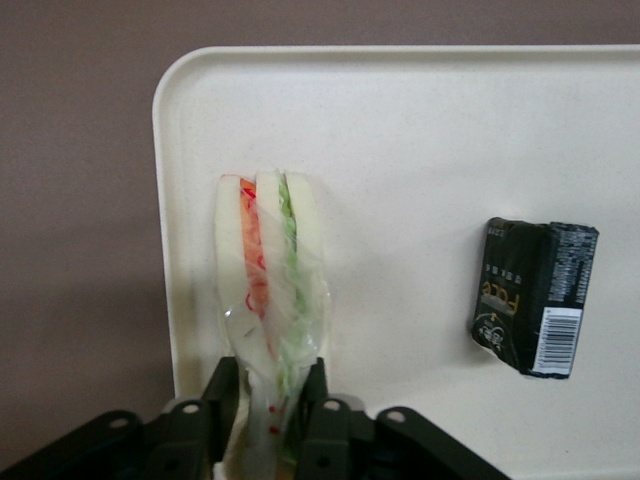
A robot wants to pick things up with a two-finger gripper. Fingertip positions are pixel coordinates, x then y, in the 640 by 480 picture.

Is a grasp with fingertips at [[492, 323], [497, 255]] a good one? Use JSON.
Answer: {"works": false, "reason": "too_narrow"}

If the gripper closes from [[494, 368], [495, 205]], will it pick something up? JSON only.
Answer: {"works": true}

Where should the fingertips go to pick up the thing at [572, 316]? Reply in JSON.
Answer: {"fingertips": [[482, 361], [556, 210]]}

